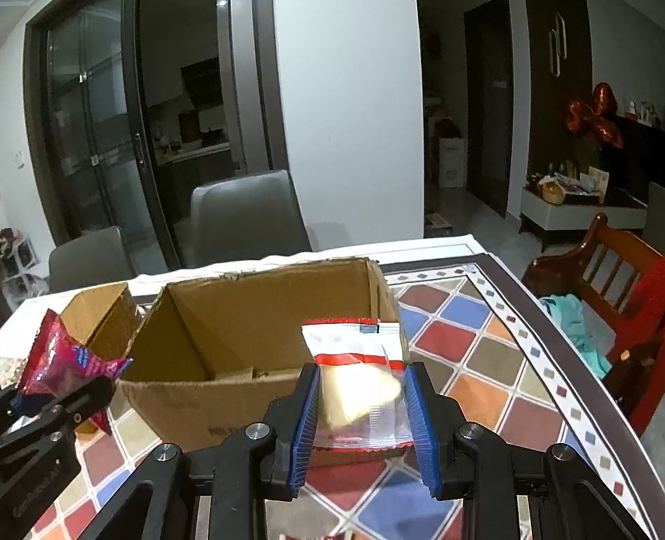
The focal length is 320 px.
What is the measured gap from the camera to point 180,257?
168.2 centimetres

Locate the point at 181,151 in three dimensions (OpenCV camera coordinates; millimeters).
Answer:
(-1776, -1373, 3196)

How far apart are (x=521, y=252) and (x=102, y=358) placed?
7.731 feet

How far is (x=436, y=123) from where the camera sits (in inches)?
127.98

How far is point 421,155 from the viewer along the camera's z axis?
1309 millimetres

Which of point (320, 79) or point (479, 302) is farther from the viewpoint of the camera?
point (320, 79)

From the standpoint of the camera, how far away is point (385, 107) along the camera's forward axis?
119.8 cm

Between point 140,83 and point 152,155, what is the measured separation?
0.399 metres

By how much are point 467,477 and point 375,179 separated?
1.391m

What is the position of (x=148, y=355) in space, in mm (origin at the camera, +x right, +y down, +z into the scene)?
(-177, 78, 256)

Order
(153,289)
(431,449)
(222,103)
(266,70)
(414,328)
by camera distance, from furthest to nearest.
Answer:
(222,103) > (266,70) > (153,289) > (414,328) > (431,449)

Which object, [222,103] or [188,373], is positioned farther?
[222,103]

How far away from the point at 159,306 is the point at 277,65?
46.51 inches

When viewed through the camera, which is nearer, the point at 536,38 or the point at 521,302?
the point at 521,302

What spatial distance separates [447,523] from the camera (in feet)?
0.653

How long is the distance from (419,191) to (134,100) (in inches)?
58.33

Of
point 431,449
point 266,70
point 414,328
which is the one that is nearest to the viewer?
point 431,449

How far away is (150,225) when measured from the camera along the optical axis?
157.9cm

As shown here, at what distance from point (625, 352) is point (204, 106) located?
3992mm

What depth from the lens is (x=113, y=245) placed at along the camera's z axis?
0.774 metres

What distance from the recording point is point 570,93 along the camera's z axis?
1631 millimetres

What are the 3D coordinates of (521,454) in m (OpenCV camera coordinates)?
(0.047, 0.047, 0.060)

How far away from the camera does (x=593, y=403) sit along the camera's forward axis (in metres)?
0.258
